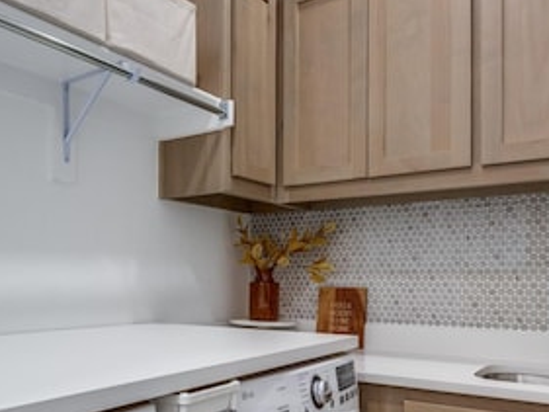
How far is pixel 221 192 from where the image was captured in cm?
202

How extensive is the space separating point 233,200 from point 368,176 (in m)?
0.52

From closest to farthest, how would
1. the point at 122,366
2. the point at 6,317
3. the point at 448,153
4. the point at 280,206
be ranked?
the point at 122,366
the point at 6,317
the point at 448,153
the point at 280,206

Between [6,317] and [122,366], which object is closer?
[122,366]

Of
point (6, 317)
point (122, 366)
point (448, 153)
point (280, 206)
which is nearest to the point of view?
point (122, 366)

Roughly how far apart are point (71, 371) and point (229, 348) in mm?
476

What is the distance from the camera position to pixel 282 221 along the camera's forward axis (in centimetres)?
265

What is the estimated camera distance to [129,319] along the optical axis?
190 cm

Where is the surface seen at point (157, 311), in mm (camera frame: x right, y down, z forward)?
(-425, 381, 2032)

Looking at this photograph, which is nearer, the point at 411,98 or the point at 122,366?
the point at 122,366

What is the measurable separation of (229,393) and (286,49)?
1590mm

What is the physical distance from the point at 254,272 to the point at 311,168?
1.97 ft

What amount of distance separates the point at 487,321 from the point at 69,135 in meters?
1.58

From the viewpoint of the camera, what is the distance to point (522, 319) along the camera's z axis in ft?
7.03

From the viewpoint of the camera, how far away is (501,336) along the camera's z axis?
215cm

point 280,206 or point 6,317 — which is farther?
point 280,206

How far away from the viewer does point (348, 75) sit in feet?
7.32

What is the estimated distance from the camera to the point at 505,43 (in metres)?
1.99

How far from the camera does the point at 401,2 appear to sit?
2.15 meters

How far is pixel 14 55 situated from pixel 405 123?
1274 millimetres

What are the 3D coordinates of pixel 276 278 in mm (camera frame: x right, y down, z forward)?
(-2, 331, 2633)

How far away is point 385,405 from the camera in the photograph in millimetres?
1722

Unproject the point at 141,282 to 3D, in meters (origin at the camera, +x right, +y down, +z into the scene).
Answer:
(-0.47, 0.27, 1.97)
